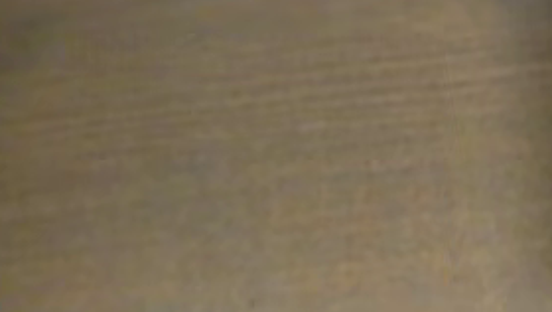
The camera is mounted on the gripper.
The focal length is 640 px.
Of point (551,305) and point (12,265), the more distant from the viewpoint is point (12,265).
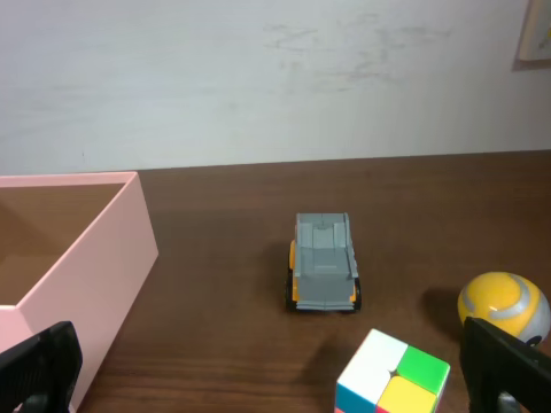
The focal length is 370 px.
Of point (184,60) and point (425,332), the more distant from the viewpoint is point (184,60).
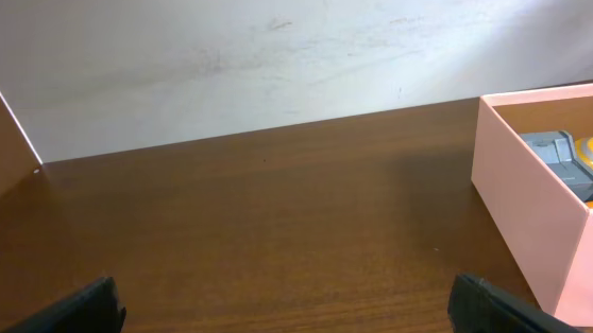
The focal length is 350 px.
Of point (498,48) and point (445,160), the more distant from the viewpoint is point (498,48).
